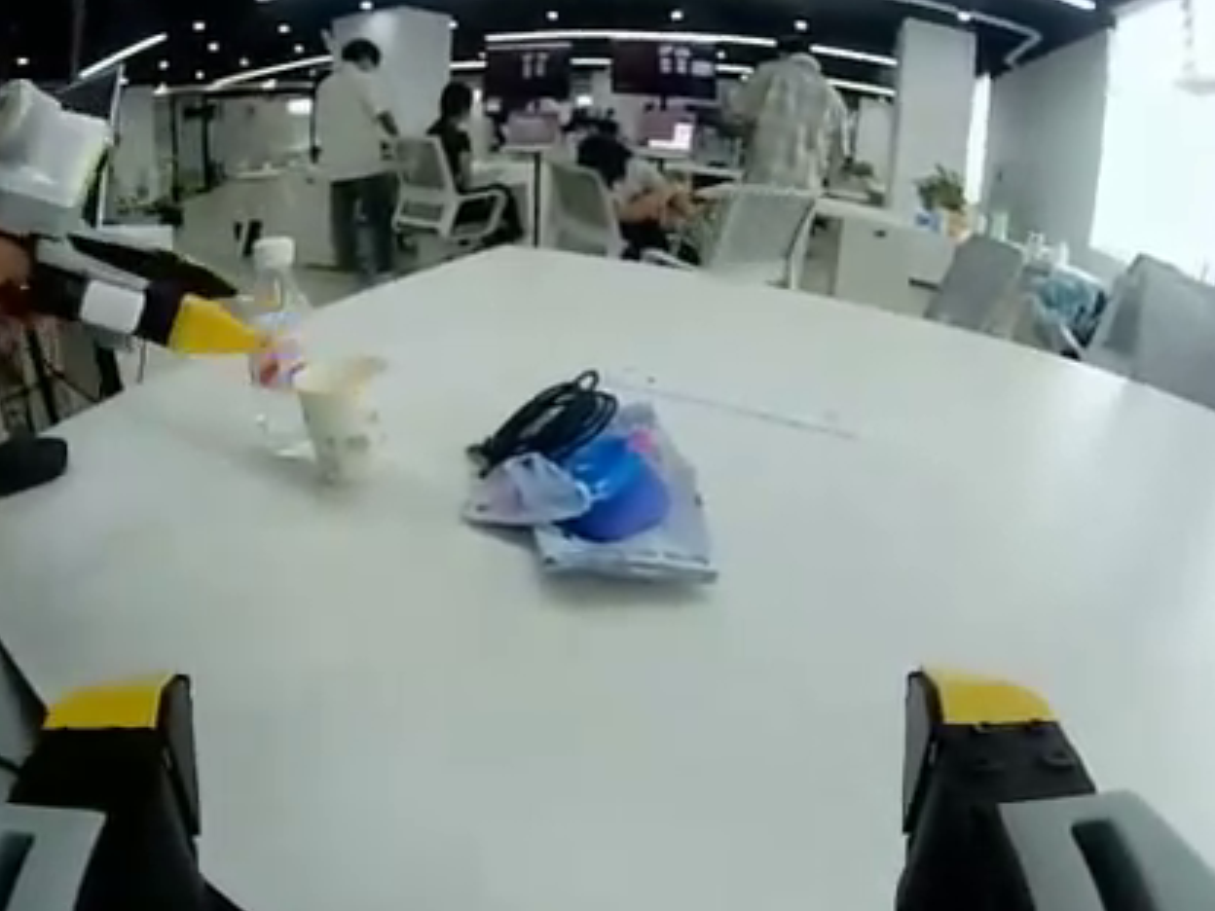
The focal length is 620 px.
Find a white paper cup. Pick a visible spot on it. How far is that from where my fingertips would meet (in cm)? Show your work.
Where the fingertips would meet: at (597, 669), depth ≈ 12.8 cm
White paper cup: at (343, 421), depth ≈ 42.4 cm
Ahead = object depth - fingertip depth = 42.4 - 12.8 = 29.6 cm
Right of the fingertips ≈ -15.6 cm
Down from the fingertips ≈ -5.2 cm
Straight-line distance = √(ahead² + right² + down²) = √(29.6² + (-15.6)² + (-5.2)²) = 33.9 cm
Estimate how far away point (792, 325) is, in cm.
87.6
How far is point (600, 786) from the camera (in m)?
0.240
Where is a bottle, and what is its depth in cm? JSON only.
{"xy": [278, 305], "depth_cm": 43.8}
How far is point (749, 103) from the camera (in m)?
2.357
